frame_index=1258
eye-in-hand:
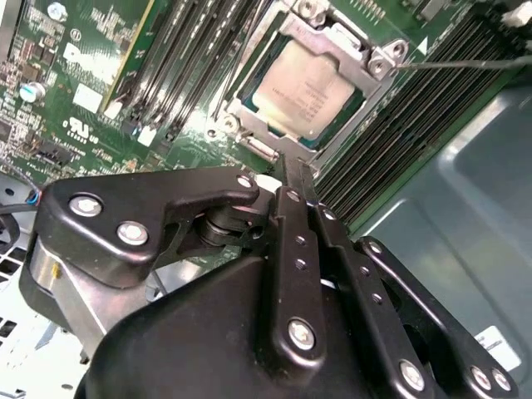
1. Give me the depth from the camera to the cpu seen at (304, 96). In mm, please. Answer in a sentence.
Its depth is about 173 mm.
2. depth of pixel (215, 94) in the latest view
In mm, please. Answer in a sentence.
I'd say 178 mm.
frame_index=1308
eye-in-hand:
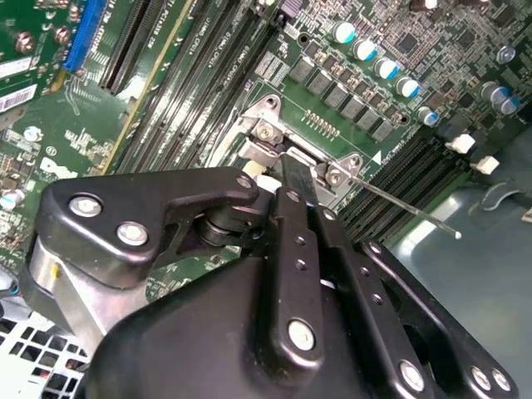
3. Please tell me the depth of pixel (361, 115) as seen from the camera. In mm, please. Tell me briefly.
Somewhere near 162 mm.
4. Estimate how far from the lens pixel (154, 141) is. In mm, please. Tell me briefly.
Looks like 170 mm.
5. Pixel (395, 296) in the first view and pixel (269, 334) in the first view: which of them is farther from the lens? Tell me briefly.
Pixel (395, 296) in the first view, I'd say.
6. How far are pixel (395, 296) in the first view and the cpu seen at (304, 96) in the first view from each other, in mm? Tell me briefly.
Looks like 110 mm.
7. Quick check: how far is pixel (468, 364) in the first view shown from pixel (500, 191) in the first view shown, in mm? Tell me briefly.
roughly 107 mm
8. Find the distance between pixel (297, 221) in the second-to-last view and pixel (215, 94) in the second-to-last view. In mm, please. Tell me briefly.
Roughly 103 mm in a straight line.
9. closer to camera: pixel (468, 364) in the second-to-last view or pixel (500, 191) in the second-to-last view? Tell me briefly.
Looks like pixel (468, 364) in the second-to-last view.
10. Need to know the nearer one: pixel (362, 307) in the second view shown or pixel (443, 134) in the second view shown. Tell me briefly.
Pixel (362, 307) in the second view shown, it seems.
